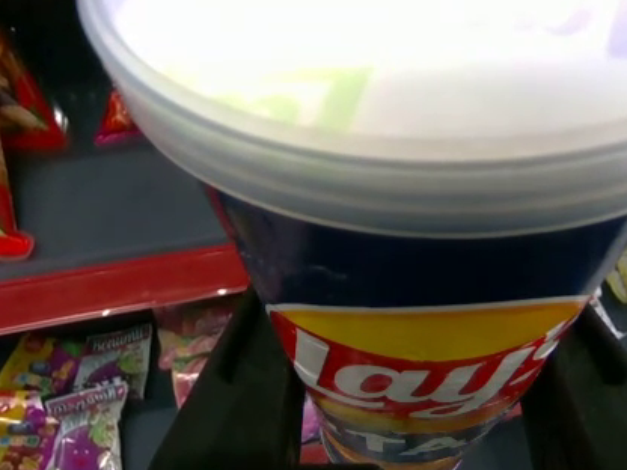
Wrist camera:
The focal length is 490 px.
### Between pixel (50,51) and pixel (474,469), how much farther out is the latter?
43.3 cm

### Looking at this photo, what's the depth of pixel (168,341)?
78.6 cm

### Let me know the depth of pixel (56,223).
39.8 cm

